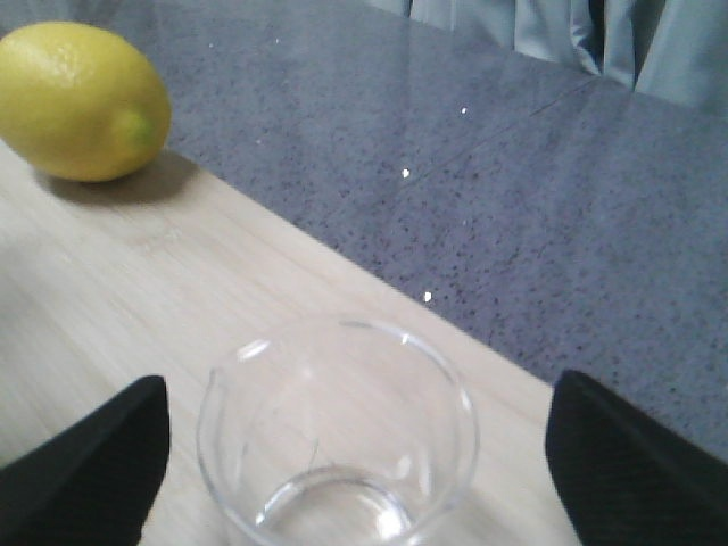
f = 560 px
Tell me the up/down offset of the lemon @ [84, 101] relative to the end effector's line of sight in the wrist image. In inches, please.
up by 2.1
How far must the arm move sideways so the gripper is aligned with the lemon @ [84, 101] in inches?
left by 4.3
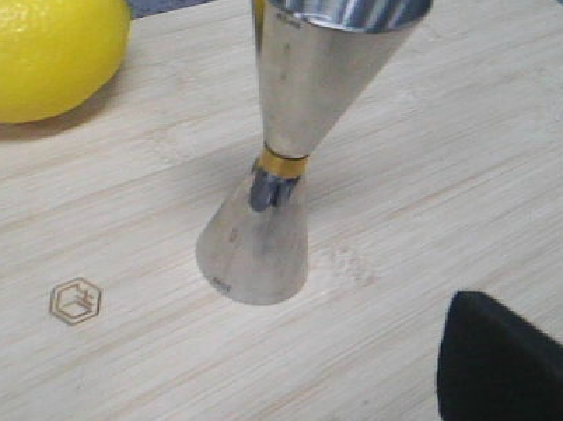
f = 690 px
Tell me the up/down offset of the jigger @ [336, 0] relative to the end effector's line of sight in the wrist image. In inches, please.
up by 1.6
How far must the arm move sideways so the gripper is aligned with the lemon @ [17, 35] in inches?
left by 2.4
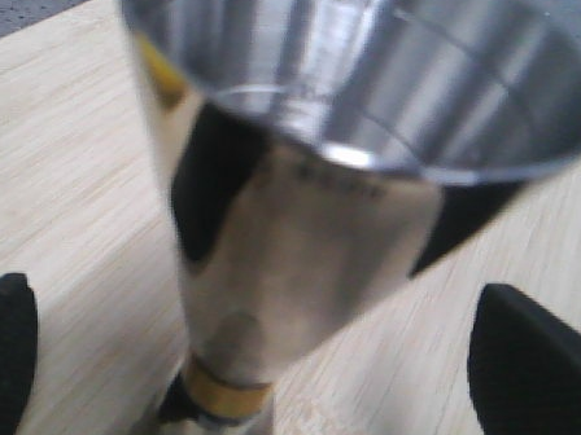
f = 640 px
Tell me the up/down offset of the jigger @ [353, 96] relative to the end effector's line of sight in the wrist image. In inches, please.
up by 1.9
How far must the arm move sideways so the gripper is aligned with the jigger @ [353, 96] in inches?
right by 0.5
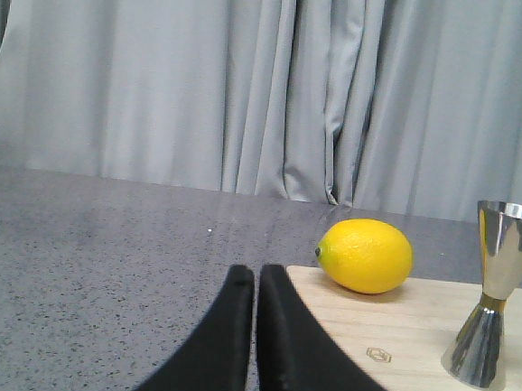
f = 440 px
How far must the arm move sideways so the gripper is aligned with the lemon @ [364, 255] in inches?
right by 3.6
